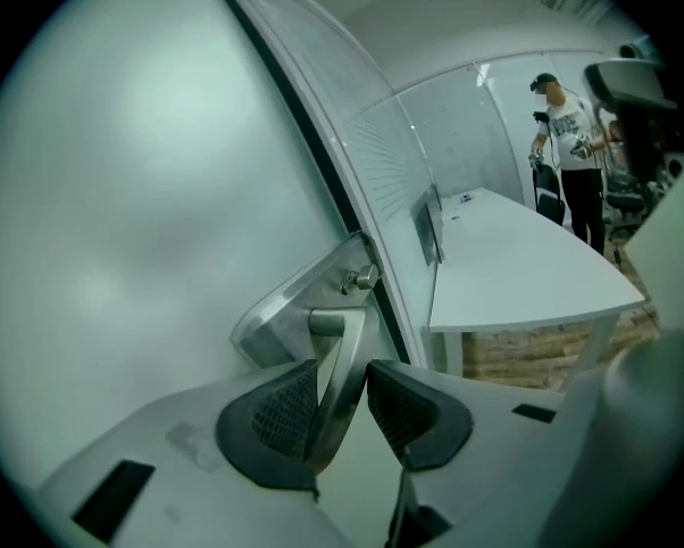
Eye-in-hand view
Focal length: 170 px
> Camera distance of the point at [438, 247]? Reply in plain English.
Roughly 581 mm from the viewpoint.
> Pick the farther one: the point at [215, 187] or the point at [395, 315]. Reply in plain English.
My answer is the point at [395, 315].
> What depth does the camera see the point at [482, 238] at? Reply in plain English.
The camera is 687 mm from the point at [482, 238].
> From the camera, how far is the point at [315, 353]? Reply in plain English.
The point at [315, 353] sits about 119 mm away.
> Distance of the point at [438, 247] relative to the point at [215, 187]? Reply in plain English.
About 655 mm.
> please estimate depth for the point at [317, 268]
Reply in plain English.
148 mm, roughly.
